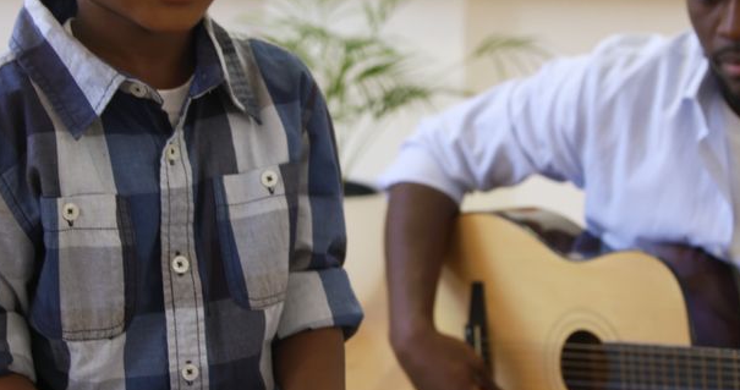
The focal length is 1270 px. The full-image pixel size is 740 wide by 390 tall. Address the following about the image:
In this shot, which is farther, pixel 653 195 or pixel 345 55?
pixel 345 55

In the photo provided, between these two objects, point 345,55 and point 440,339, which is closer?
point 440,339

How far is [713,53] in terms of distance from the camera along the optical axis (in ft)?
4.86

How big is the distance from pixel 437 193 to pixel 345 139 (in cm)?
195

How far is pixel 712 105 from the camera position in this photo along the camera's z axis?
5.22 feet

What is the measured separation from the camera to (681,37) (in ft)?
5.63

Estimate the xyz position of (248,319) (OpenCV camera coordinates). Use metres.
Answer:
(-0.11, 0.11, 1.12)

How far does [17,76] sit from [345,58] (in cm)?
233

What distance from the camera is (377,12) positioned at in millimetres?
3840

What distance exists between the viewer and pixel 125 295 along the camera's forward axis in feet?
3.52

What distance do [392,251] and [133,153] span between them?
0.78 metres

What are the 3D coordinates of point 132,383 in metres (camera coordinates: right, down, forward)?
(-0.20, 0.16, 1.08)

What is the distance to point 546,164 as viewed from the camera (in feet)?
5.89

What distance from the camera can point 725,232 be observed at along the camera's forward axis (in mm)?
1554

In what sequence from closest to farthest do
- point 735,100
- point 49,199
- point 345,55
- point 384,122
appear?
point 49,199
point 735,100
point 345,55
point 384,122

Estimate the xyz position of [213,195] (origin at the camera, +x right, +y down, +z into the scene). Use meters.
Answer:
(-0.14, 0.00, 1.12)

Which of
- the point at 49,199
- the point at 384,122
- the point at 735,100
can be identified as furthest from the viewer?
the point at 384,122

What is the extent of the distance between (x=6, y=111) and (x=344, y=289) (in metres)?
0.35

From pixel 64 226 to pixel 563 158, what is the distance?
88cm

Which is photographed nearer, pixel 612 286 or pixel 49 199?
pixel 49 199

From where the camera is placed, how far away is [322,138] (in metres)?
1.22

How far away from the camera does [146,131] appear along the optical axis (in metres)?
1.10

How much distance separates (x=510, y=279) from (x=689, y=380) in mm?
327
